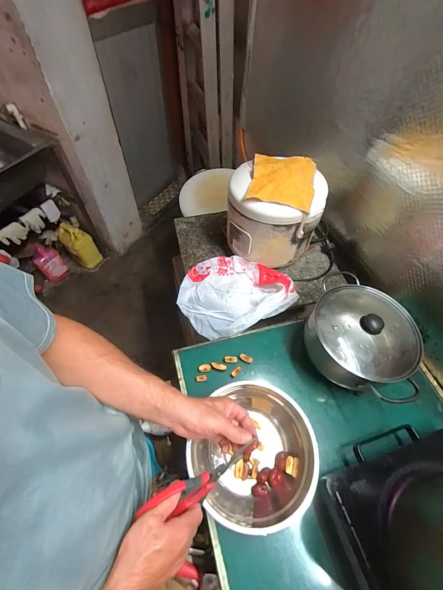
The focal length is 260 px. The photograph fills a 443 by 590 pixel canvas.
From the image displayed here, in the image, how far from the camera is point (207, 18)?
1.148 m

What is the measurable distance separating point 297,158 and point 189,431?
27.64 inches

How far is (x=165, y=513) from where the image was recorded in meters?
0.350

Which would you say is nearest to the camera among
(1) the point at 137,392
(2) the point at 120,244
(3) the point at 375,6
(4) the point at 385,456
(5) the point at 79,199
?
(1) the point at 137,392

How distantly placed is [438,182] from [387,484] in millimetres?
589

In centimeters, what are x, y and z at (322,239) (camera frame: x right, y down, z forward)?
(34.2, -18.7, 89.3)

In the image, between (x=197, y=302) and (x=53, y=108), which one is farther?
(x=53, y=108)

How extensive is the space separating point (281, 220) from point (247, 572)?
69.2 cm

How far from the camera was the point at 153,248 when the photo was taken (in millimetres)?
2058

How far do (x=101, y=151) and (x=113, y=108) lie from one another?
0.990 ft

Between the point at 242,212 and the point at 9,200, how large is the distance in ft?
4.944

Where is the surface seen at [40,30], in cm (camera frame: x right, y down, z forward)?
(-61.5, -90.0, 89.9)

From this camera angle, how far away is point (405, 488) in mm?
440

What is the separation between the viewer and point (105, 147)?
1340mm

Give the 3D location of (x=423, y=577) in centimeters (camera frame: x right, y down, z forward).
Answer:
(28.7, 40.2, 37.6)

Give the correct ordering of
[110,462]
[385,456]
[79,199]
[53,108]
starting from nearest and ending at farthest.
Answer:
1. [110,462]
2. [385,456]
3. [53,108]
4. [79,199]

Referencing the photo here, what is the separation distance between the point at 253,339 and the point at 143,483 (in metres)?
0.374

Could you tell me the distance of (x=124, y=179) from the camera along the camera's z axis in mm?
1650

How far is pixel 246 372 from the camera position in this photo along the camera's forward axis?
621 millimetres

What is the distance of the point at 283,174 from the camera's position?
0.658 metres

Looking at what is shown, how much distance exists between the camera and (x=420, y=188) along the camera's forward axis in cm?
58.5

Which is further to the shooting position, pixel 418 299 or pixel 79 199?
pixel 79 199

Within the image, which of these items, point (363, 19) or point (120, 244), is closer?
point (363, 19)
